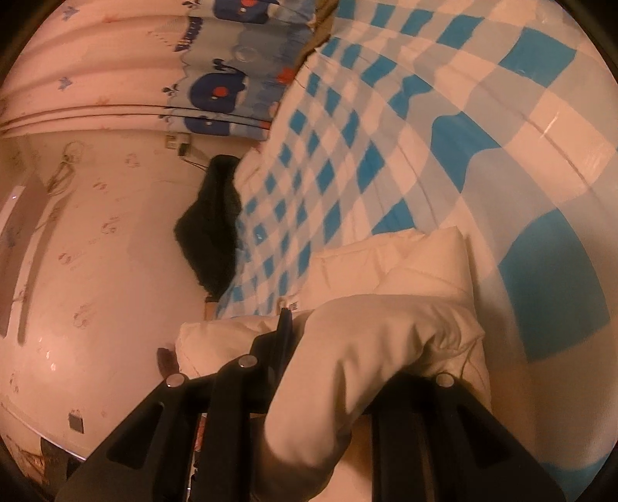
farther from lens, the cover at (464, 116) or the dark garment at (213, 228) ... dark garment
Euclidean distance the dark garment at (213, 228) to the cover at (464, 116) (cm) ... 96.5
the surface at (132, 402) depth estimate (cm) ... 66.9
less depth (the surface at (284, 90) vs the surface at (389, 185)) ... surface at (389, 185)
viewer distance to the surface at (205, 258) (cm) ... 96.7
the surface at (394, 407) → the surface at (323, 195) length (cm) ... 39.2
